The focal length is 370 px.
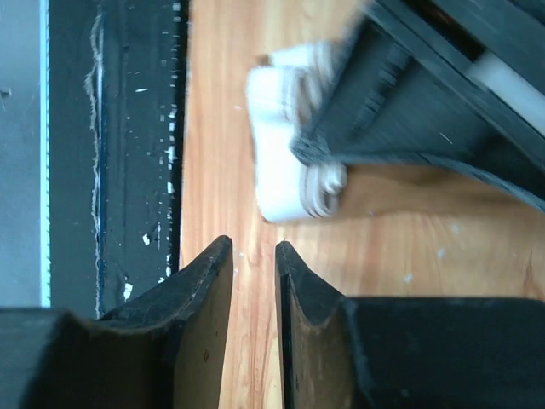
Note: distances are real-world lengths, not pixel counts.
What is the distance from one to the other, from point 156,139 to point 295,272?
0.183m

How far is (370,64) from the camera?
14.3 centimetres

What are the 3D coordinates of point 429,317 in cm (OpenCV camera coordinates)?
(1.4, 1.0, 3.3)

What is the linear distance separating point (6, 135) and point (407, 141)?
324 millimetres

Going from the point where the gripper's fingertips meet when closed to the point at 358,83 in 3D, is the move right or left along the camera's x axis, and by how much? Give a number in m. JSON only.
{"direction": "right", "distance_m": 0.044}

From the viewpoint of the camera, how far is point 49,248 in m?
0.292

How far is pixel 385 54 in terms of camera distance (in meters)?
0.136

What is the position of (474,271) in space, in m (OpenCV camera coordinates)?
(0.102, 0.034, 0.184)

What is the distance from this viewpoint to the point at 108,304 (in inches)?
10.88

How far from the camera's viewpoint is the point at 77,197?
0.277 meters

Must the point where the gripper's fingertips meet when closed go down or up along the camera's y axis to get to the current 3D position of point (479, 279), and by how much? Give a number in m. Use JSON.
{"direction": "down", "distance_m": 0.021}

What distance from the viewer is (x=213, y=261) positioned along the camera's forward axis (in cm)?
11.8

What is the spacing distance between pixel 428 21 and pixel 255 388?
22.2 cm

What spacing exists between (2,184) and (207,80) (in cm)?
21.5

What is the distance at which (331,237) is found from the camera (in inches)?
8.27

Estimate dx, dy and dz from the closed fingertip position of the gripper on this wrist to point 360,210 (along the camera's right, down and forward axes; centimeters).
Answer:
(5.7, -1.4, 5.4)

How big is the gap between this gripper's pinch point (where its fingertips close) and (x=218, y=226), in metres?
0.092

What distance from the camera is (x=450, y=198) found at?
0.611 feet

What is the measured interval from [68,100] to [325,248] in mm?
222

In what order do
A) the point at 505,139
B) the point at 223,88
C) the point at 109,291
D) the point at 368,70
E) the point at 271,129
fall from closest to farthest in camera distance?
the point at 505,139
the point at 368,70
the point at 271,129
the point at 223,88
the point at 109,291

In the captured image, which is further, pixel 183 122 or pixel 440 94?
pixel 183 122

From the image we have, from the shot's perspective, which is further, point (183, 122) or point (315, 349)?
point (183, 122)

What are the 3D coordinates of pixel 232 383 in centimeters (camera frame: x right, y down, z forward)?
(-2.7, 11.8, 24.1)

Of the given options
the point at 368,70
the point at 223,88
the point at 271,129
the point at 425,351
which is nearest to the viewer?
the point at 425,351

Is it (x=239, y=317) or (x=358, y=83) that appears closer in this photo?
(x=358, y=83)

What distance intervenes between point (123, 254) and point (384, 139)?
20.6cm

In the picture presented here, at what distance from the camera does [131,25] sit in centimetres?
25.0
